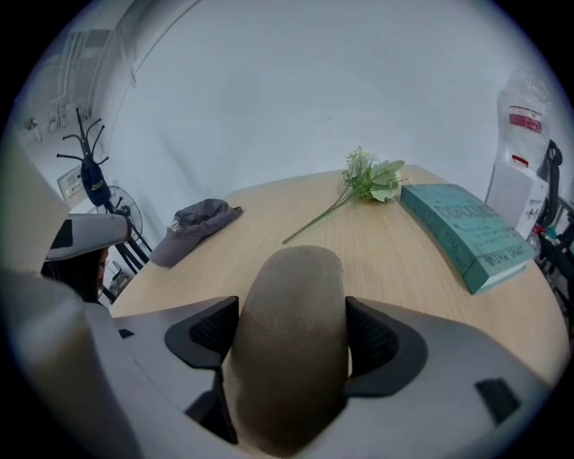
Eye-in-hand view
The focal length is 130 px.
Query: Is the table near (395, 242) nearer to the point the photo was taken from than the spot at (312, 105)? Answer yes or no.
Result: yes
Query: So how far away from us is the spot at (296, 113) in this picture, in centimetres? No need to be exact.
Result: Looks like 53 centimetres.
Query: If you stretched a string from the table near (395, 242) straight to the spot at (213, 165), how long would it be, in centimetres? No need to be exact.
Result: About 103 centimetres, straight-line.
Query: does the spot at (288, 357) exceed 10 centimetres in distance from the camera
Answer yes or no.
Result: no
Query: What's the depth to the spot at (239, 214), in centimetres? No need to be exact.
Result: About 45 centimetres.
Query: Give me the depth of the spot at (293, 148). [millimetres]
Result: About 635 millimetres from the camera.
